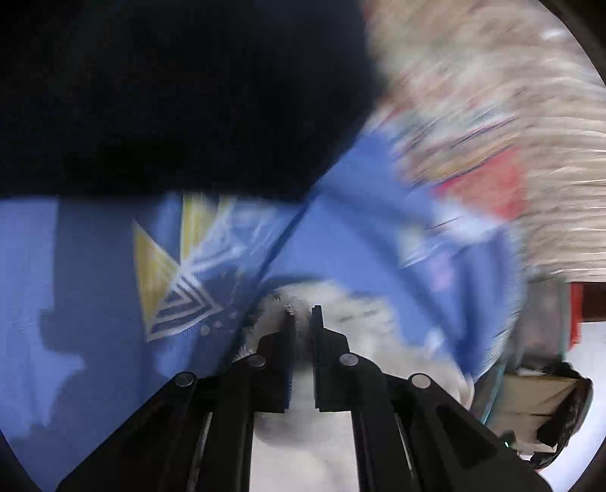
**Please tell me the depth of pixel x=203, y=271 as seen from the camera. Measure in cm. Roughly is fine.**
Its depth is about 15cm.

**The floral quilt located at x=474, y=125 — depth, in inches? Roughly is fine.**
Approximately 9in.

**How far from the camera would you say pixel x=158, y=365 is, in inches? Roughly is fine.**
Around 5in.

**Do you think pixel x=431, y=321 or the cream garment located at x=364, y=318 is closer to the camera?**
The cream garment located at x=364, y=318 is in front.

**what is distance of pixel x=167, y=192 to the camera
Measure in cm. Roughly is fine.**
13cm or so.

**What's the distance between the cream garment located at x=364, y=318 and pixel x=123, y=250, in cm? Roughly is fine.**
~22cm

